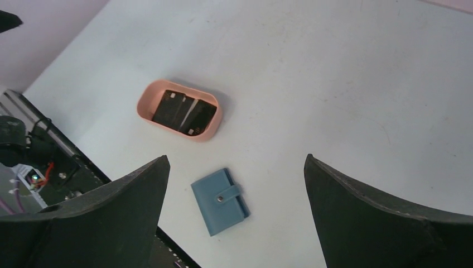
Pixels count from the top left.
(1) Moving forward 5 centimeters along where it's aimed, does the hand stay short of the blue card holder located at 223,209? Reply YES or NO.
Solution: YES
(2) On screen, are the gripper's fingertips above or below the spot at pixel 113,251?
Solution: above
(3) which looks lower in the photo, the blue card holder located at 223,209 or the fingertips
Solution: the blue card holder located at 223,209
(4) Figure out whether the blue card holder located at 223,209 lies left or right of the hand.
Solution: left
